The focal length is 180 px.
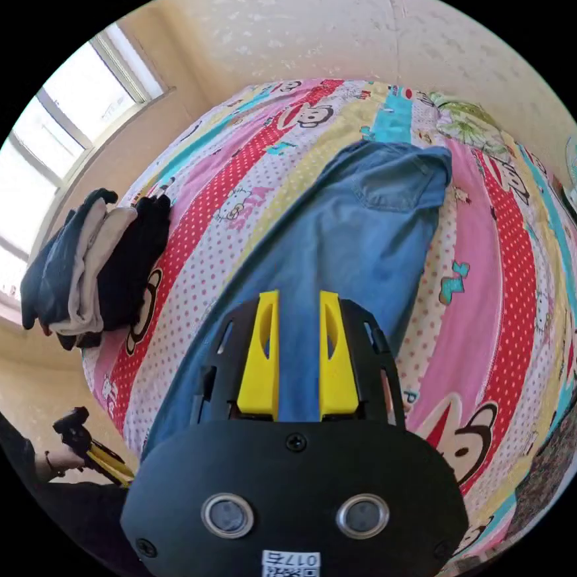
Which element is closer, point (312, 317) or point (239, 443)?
point (239, 443)

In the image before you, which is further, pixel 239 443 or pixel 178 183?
pixel 178 183

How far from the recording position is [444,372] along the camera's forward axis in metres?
0.156

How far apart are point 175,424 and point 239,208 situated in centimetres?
37.2

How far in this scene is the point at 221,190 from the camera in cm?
34.1

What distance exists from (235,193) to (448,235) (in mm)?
371

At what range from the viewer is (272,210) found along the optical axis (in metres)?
0.286

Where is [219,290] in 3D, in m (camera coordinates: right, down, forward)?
(-0.101, 0.002, 0.262)

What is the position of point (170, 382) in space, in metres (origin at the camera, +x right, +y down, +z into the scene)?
(-0.187, 0.142, 0.233)

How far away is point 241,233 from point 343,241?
15.7 centimetres

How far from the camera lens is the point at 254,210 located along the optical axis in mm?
297

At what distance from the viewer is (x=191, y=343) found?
244 mm

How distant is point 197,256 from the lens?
0.296 meters

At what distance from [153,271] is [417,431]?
506 mm

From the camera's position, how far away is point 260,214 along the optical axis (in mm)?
290

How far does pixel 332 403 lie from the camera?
2.25 inches

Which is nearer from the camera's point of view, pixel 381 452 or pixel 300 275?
pixel 381 452

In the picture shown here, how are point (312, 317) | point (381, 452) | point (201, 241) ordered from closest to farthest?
point (381, 452) → point (312, 317) → point (201, 241)

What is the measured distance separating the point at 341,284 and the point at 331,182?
18.6cm

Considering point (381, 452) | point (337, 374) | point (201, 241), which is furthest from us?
point (201, 241)

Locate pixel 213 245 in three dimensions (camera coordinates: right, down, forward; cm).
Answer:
(-12.6, -7.2, 29.4)

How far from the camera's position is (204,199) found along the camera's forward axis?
0.348m

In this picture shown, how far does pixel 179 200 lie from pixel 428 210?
508mm
